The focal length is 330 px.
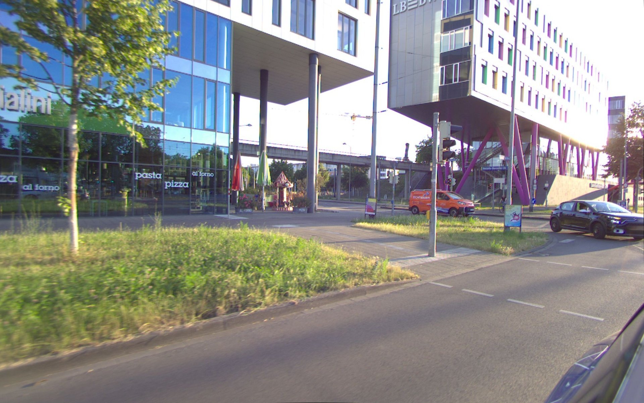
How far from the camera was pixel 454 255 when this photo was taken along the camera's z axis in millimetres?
8311

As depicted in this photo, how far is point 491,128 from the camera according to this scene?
53621 mm

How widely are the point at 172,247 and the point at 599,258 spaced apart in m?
10.1

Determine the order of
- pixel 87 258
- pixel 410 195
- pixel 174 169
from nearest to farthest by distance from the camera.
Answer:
pixel 87 258 → pixel 174 169 → pixel 410 195

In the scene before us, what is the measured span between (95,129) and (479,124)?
52622 millimetres

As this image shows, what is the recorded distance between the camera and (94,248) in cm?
664

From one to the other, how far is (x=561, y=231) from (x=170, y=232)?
15904 millimetres

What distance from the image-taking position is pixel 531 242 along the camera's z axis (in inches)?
418

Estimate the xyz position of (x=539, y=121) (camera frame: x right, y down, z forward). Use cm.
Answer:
(3237, -1071, 4857)

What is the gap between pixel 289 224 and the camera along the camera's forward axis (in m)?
13.7

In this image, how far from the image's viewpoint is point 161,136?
16.8m

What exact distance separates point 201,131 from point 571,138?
215 feet

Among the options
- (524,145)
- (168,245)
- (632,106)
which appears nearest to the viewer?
(168,245)

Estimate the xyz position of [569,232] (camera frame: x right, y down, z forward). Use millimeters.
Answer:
(10904, 1447, 14398)

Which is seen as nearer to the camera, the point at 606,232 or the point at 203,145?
the point at 606,232

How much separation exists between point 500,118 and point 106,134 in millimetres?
49137

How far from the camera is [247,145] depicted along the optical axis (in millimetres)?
43055

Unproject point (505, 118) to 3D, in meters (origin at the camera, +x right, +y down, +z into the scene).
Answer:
(26.80, -10.85, 47.37)

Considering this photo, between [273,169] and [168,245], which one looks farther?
[273,169]

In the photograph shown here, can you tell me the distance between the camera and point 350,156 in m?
54.5

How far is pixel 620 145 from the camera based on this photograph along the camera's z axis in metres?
41.4

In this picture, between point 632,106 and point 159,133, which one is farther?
point 632,106

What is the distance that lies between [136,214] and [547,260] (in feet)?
54.4
